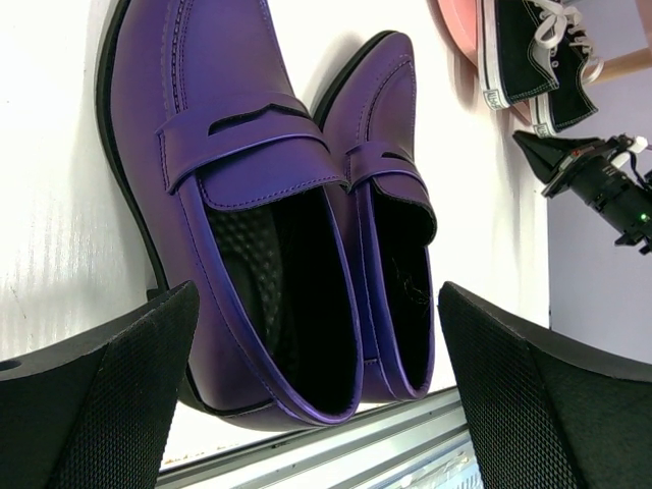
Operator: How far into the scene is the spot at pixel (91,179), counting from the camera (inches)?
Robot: I'd say 8 inches.
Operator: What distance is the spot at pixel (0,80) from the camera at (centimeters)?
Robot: 19 centimeters or so.
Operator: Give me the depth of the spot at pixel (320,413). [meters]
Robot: Roughly 0.18 meters from the viewpoint.
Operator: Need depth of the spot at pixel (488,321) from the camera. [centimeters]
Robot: About 11 centimeters.
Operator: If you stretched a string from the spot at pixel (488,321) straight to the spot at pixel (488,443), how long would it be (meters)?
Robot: It's about 0.03 meters.
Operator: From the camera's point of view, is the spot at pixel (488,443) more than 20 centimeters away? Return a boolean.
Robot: false
